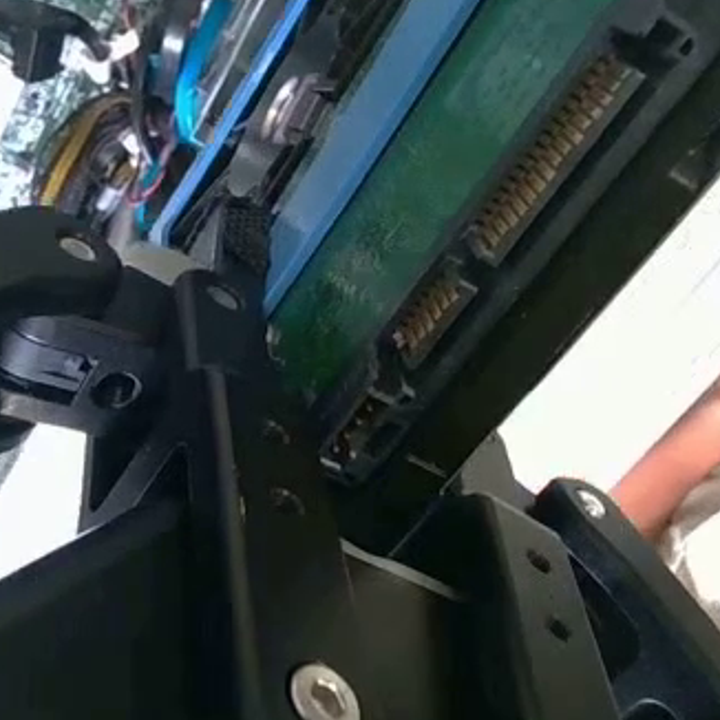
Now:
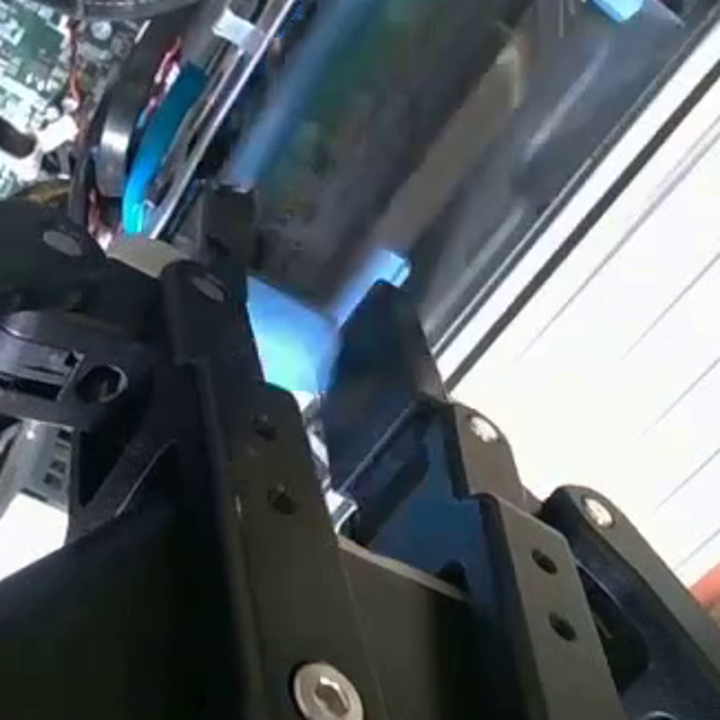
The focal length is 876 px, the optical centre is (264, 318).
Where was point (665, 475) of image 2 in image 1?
[613, 348]
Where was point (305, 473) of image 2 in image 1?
on the gripper
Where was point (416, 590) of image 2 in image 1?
on the gripper
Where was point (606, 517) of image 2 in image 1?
on the gripper
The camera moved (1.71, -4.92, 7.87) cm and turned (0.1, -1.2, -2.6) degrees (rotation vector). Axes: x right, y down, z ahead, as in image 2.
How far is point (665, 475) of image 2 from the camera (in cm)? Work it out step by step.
In image 1: (613, 348)
Lens distortion: small
Corrected for the turn = (613, 348) rotated by (-0.1, 1.2, 2.6) degrees = (633, 366)
Shift in y = 366 - 475 = -109 px
Pixels from centre = 366 - 318 = 48 px
Depth = (focal length * move down - pixels from centre * move ahead) / shift = (876 * (-4.92) - 48 * 7.87) / (-109) = (-4309.92 - 377.76) / (-109) = -4687.68 / (-109) = 43.0 cm
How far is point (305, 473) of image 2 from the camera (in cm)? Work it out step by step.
In image 1: it moves with the camera, so can't triangulate
Estimated depth: about 8.7 cm
